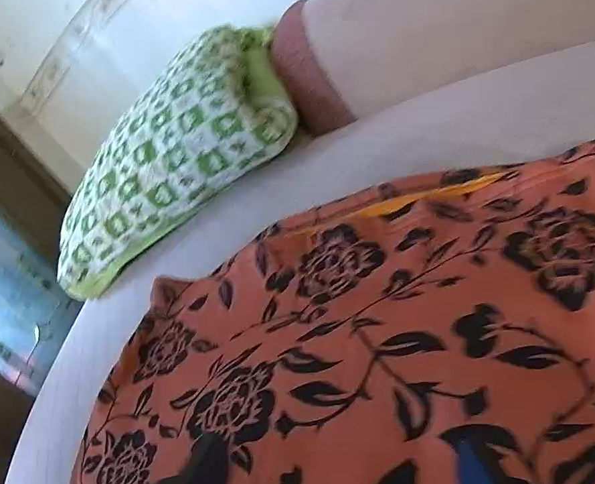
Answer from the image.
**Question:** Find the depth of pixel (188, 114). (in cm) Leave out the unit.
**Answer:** 59.3

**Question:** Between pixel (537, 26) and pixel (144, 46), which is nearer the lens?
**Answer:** pixel (537, 26)

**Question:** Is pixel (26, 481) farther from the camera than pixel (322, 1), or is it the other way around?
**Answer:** pixel (322, 1)

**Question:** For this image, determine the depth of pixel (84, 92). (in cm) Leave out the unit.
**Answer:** 105.9

